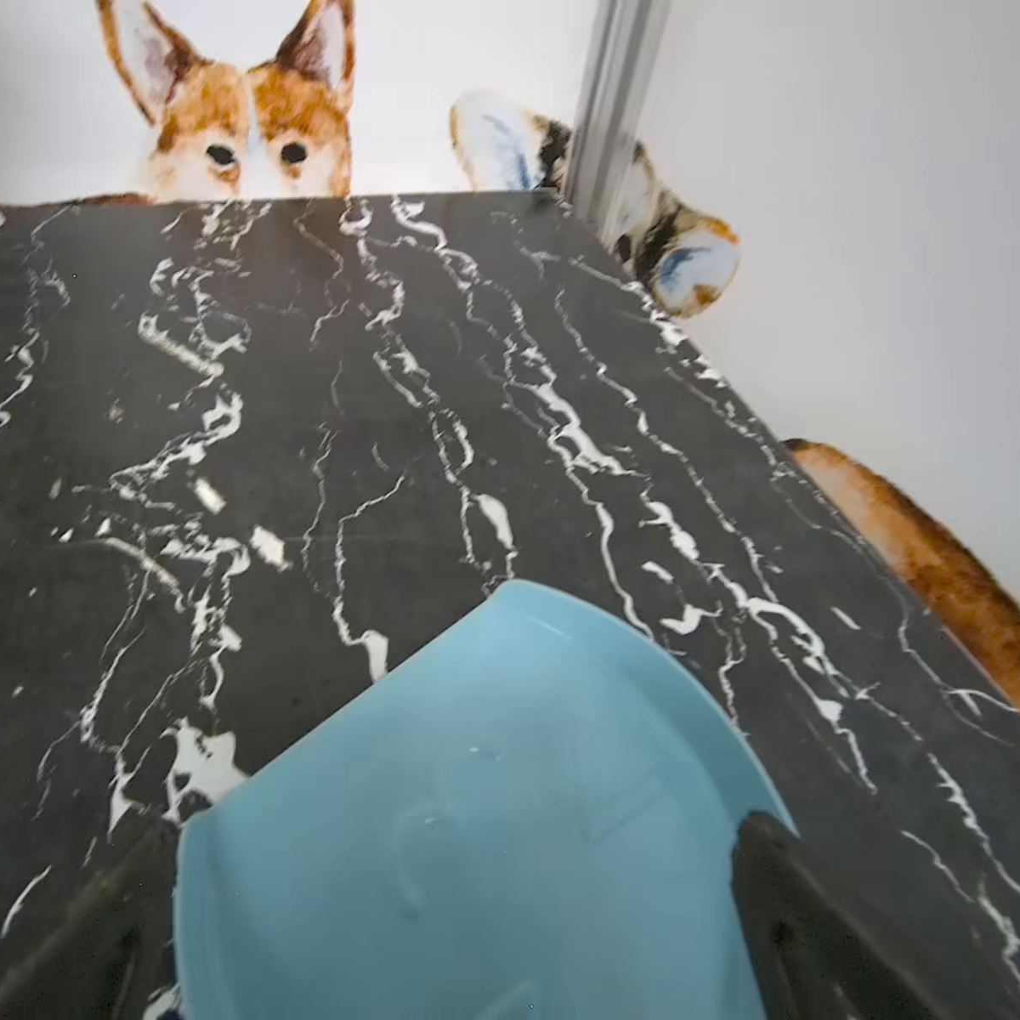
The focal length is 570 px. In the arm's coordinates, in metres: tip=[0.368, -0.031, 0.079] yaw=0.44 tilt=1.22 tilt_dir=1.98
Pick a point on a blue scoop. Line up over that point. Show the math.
Blue scoop: pixel (471, 855)
Spot straight below the gripper: (441, 917)
Error right in the picture: about 0.008 m
Error up in the picture: about 0.012 m
Picture right, in the arm's axes = (cos(yaw), sin(yaw)) = (cos(0.44), sin(0.44)) = (0.905, 0.426)
Picture up, in the arm's axes = (-sin(yaw), cos(yaw)) = (-0.426, 0.905)
Move = error right * picture right + error up * picture up = 0.008 * (0.905, 0.426) + 0.012 * (-0.426, 0.905) = (0.002, 0.014) m
Target = tip + move = (0.368, -0.031) + (0.002, 0.014) = (0.370, -0.017) m
Distance to move = sqrt(0.002^2 + 0.014^2) = 0.014 m
Lined up before moving (within 0.02 m)? 0.014 < 0.02, so yes
